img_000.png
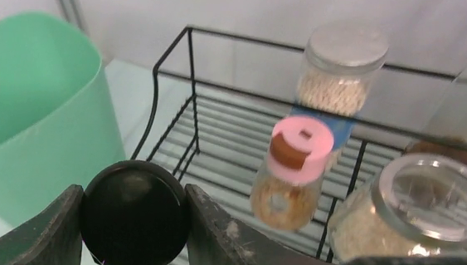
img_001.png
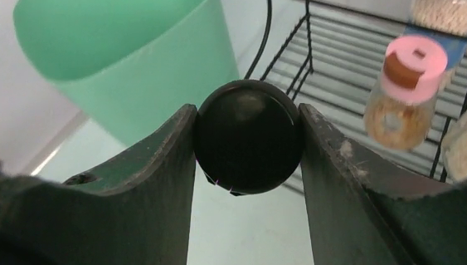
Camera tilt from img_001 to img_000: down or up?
up
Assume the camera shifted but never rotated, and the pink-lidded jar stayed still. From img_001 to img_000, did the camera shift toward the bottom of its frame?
no
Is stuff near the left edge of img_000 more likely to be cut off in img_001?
no
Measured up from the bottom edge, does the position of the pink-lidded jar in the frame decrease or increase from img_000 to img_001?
increase
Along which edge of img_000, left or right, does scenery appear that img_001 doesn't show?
right
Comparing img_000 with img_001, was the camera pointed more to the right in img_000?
yes
